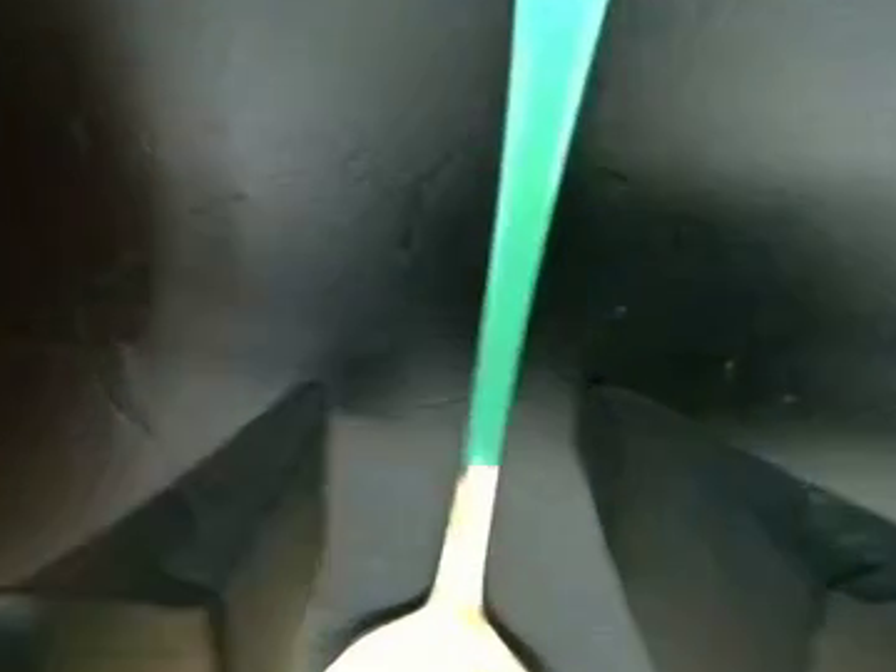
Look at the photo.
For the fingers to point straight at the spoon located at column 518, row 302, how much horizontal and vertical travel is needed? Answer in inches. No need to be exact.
Right by 0 inches; up by 1 inch
